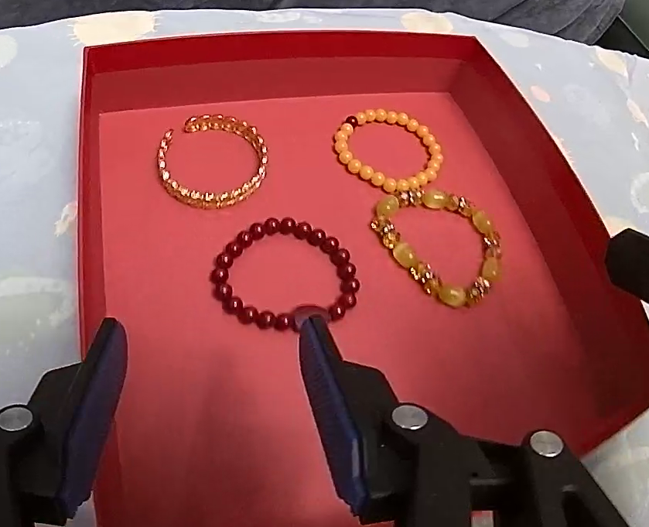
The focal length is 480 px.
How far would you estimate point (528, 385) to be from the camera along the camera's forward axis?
0.219m

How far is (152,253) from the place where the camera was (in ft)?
0.675

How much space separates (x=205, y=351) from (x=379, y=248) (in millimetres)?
99

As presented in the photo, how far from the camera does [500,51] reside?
14.62 inches

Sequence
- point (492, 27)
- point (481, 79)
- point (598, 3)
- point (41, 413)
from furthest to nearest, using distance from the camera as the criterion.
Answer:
point (598, 3) → point (492, 27) → point (481, 79) → point (41, 413)

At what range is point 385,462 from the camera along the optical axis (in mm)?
79

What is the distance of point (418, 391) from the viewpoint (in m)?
0.206

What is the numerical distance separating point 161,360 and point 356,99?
0.196 meters

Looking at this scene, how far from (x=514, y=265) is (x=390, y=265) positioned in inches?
3.03

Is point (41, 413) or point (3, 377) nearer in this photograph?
point (41, 413)

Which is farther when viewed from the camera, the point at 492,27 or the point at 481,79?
the point at 492,27

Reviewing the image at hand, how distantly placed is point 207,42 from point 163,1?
1.726ft

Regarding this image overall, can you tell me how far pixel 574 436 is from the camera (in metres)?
0.211

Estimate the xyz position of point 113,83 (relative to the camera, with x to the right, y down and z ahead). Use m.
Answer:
(-0.110, -0.096, 0.222)

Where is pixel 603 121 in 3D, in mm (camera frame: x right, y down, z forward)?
(257, -111, 360)

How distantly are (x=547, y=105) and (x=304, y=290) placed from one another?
0.271m

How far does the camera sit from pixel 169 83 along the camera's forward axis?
9.31 inches

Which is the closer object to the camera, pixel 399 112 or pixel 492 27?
pixel 399 112

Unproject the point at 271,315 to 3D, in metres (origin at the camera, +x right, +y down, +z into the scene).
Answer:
(-0.022, 0.022, 0.200)

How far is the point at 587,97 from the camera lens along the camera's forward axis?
1.229 ft

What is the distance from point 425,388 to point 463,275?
2.54 inches

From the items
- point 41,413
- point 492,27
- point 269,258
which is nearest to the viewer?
point 41,413

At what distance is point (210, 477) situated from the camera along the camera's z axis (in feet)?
0.548
